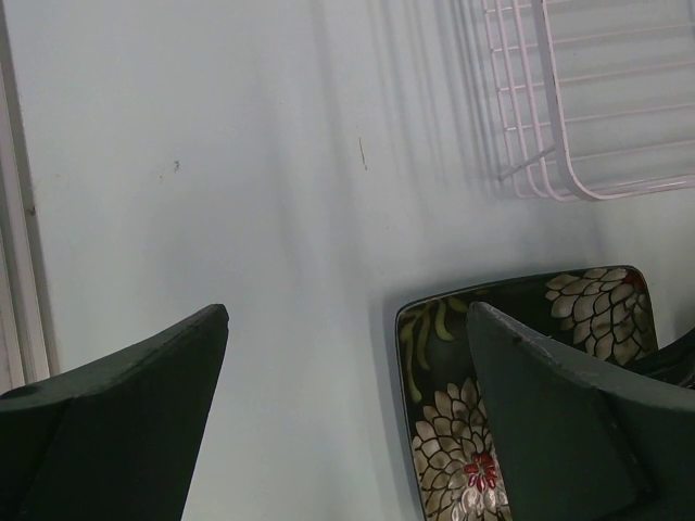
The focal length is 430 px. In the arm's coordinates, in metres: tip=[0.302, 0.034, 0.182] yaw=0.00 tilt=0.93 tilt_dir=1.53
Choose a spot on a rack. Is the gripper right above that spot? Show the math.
Rack: pixel (594, 75)
Going straight down, the gripper lands at: (336, 298)
Gap right in the image ~ 0.210 m
Gap up in the image ~ 0.179 m
Image right, in the arm's axes = (cos(yaw), sin(yaw)) = (cos(0.00), sin(0.00)) = (1.000, 0.000)
Image up, in the arm's axes = (-sin(yaw), cos(yaw)) = (0.000, 1.000)
Move = gap right * image right + gap up * image up = 0.210 * (1.000, 0.000) + 0.179 * (0.000, 1.000) = (0.210, 0.179) m
Target = tip + move = (0.302, 0.034) + (0.210, 0.179) = (0.512, 0.213) m
Length of the move = sqrt(0.210**2 + 0.179**2) = 0.276 m
Lined up (within 0.02 m)? 0.276 >= 0.02, so no
